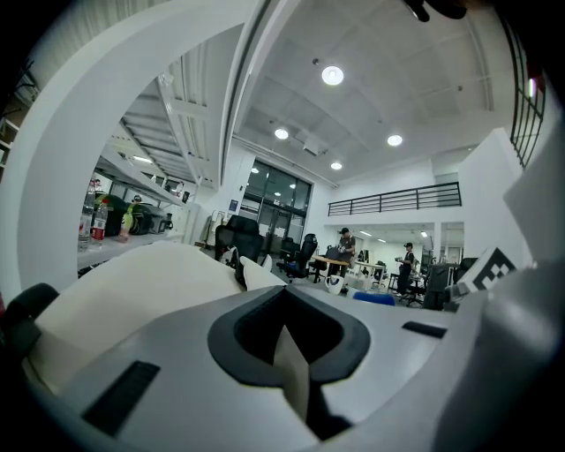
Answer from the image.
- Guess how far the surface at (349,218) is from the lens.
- It's about 594.5 cm away.
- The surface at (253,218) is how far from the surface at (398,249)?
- That's roughly 706.5 cm.
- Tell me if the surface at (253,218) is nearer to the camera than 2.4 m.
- no
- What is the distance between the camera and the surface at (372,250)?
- I'd say 628.1 cm.
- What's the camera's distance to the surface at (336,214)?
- The surface at (336,214) sits about 663.9 cm away.
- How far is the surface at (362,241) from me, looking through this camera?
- Approximately 682.3 cm.
